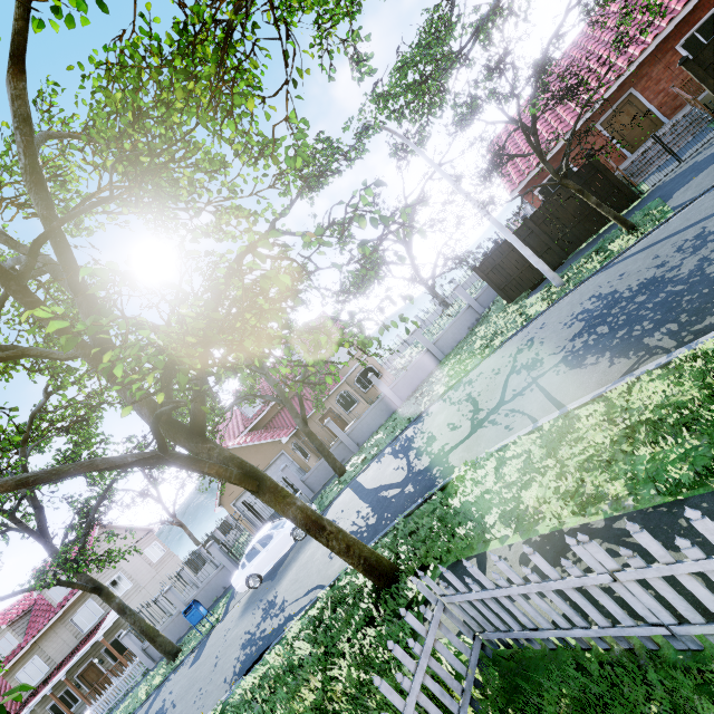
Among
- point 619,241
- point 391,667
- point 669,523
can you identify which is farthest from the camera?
point 619,241

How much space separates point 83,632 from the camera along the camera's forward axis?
79.2 feet

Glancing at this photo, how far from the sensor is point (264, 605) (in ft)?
41.3

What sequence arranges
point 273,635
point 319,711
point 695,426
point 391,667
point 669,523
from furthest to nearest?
point 273,635 → point 319,711 → point 391,667 → point 695,426 → point 669,523

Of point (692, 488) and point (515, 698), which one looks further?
point (692, 488)

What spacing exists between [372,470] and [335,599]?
6.98 m

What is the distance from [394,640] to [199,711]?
874 cm

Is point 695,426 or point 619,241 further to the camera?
point 619,241

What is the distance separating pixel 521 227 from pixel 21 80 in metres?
16.0

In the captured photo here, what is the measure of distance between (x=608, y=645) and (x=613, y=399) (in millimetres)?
3845

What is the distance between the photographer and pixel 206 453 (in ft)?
22.0

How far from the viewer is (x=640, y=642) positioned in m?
3.04

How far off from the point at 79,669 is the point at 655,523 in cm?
3543

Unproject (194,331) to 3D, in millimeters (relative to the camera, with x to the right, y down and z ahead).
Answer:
(-1911, -296, 4203)

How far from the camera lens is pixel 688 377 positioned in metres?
5.00

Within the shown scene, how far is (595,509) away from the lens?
175 inches

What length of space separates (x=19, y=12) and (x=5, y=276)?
149 inches

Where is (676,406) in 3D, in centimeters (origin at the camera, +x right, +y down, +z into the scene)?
(404, 63, 451)

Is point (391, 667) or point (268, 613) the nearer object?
point (391, 667)

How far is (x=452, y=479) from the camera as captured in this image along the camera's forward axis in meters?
8.40

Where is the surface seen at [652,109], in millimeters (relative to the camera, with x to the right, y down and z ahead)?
(13122, -10988, 15875)

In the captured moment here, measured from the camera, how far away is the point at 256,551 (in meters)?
16.7

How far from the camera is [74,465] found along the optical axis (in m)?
5.03
